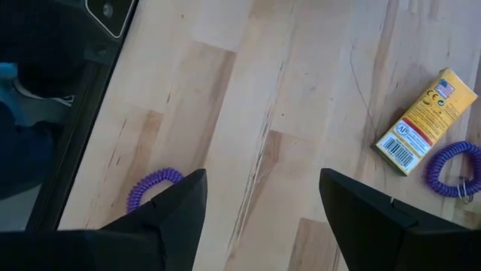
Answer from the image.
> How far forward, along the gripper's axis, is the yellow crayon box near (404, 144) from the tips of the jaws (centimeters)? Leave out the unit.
9.0
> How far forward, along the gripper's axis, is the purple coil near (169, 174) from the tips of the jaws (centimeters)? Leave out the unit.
7.2
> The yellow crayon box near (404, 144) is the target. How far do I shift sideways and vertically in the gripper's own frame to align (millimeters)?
122 right, 22 down
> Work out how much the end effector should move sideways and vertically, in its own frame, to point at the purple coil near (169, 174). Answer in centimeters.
7.0 left, 4.0 down
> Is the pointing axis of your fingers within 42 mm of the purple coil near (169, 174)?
no
